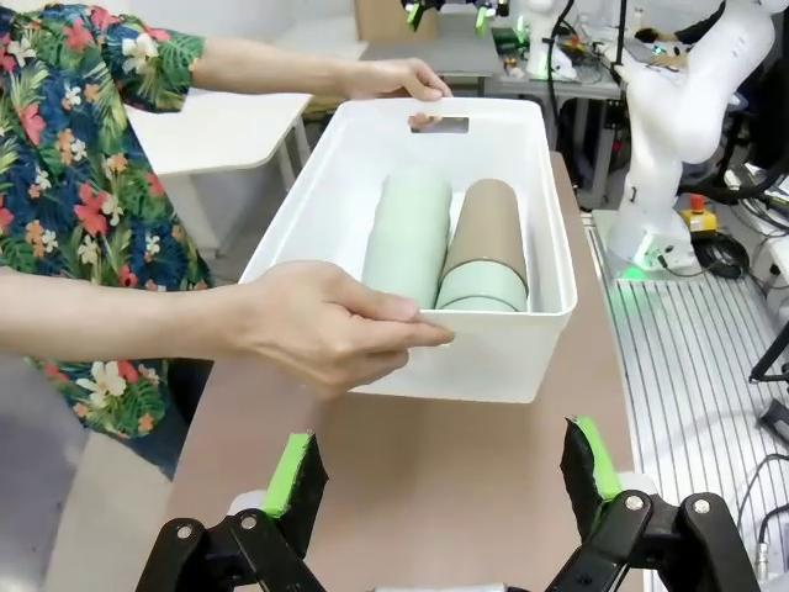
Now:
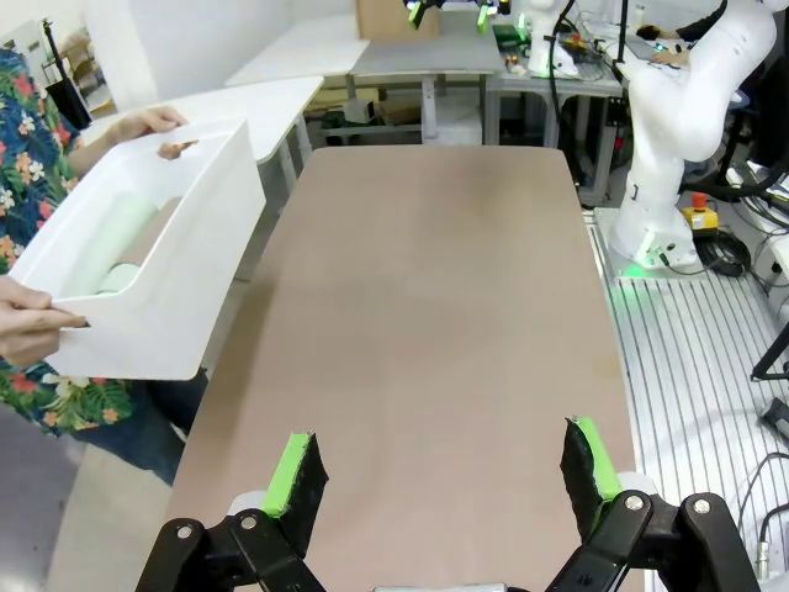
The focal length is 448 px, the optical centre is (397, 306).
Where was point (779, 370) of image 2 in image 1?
[778, 372]
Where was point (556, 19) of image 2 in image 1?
[555, 21]
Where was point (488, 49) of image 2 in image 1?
[487, 52]
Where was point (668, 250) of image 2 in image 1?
[667, 253]
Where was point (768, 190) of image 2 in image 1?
[766, 192]
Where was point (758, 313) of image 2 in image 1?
[757, 315]
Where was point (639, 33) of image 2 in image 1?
[637, 36]
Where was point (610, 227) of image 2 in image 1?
[609, 229]
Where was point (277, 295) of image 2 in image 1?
hidden
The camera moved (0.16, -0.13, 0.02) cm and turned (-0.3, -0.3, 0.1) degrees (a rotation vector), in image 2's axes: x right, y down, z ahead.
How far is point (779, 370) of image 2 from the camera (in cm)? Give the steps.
Match in image 1: (778, 372)
Lens distortion: too large to triangulate
Depth by eye ~ 57.9 cm
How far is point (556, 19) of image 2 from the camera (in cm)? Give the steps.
Match in image 1: (555, 21)
Lens distortion: too large to triangulate
Depth by eye ~ 158.2 cm
